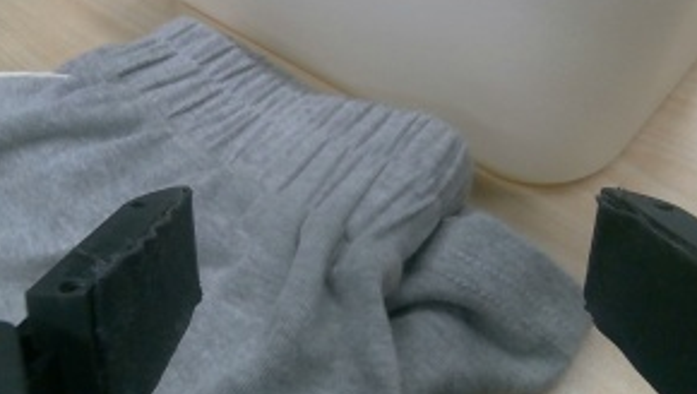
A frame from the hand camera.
What's the camera depth reading for point (174, 164) (inches)? Leave out the unit.
6.4
For the log: distance between the sweatpants seen at (316, 203) and point (207, 279) (inches)? Leave out the unit.
1.5
depth of point (114, 20)
Answer in inches. Leave out the unit.
11.1
Find the depth of point (22, 181). Answer in inches. Leave out the unit.
6.6
Could you tell me how far apart the tub seen at (460, 34) and point (169, 126) really are (inches)? Leave out the unit.
3.8
